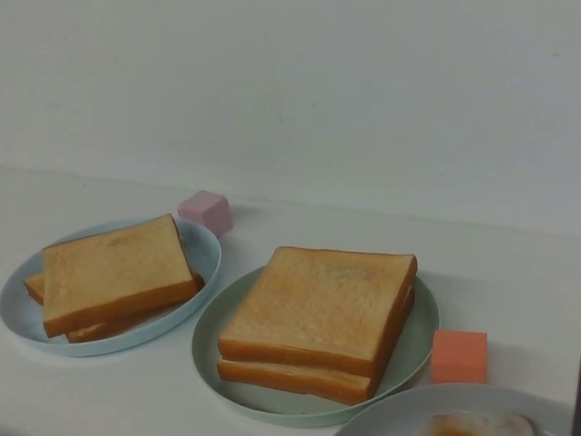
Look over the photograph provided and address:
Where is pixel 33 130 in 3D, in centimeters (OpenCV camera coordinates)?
(-29.8, -10.1, 86.7)

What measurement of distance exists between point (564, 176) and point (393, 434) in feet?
0.919

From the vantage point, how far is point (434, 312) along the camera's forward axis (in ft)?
1.744

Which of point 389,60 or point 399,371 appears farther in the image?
point 389,60

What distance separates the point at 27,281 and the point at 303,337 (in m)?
0.291

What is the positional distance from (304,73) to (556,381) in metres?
0.346

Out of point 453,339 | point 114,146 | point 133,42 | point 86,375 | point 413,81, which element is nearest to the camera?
point 453,339

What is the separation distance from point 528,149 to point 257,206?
288 mm

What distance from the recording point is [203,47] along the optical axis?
69.2 centimetres

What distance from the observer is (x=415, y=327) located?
0.536 metres

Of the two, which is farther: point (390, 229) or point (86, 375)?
point (390, 229)

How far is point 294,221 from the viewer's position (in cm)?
71.5

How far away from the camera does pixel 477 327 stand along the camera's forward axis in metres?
0.536

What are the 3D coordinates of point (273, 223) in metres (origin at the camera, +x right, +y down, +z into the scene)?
(-0.016, 0.006, 0.718)

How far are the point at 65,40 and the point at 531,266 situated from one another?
1.706 ft

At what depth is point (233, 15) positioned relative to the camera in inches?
25.92

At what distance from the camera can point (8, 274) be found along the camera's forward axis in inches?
27.85

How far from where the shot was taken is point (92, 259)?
2.072ft

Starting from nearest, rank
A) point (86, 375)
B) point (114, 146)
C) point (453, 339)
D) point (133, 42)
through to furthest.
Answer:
point (453, 339)
point (86, 375)
point (133, 42)
point (114, 146)

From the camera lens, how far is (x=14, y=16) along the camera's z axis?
30.74 inches

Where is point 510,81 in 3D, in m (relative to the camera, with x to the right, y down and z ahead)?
(0.179, -0.111, 0.573)

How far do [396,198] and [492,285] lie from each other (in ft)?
0.477

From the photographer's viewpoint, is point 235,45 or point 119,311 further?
point 235,45
